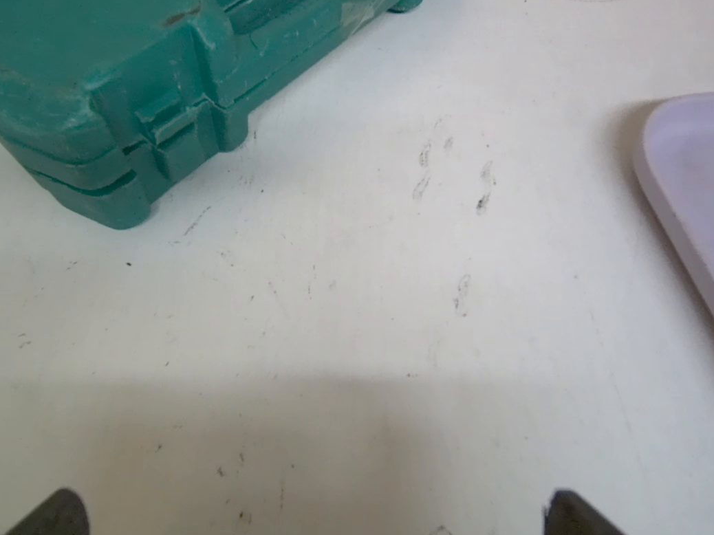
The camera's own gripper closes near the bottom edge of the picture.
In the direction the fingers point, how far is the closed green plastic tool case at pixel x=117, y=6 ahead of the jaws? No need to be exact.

10 centimetres.

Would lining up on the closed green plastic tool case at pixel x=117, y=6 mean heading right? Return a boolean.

False

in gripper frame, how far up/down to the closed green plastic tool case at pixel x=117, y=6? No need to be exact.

Up: 9 centimetres.

